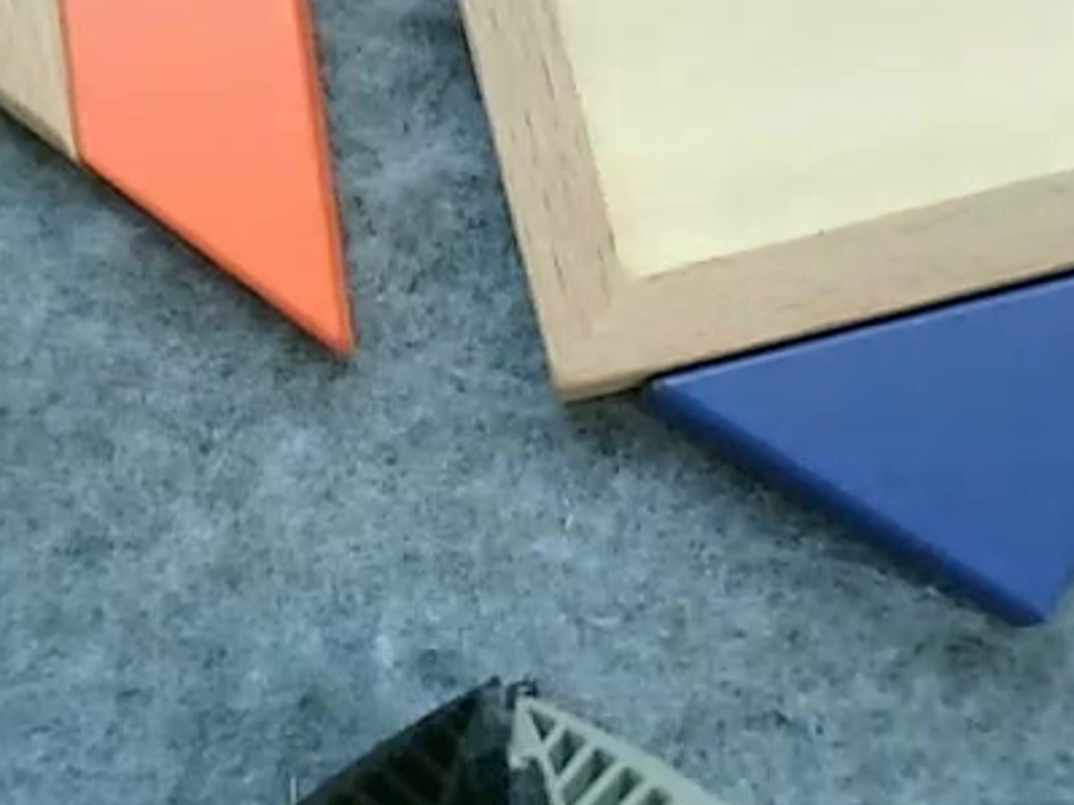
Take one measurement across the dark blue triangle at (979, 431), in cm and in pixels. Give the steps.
Real span ≈ 3.3 cm
Endpoints: (948, 304), (1027, 623)
Span in the image = √((1027 - 948)² + (623 - 304)²) = 329 px
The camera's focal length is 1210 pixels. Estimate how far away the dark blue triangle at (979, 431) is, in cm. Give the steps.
Depth = focal length · real span / span in the image = 1210 · 3.3 / 329 = 12.1 cm
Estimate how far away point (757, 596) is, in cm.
13.2
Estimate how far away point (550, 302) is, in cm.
12.6
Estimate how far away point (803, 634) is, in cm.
13.2
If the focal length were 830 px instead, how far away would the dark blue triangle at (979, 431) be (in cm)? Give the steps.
Depth = focal length · real span / span in the image = 830 · 3.3 / 329 = 8.3 cm
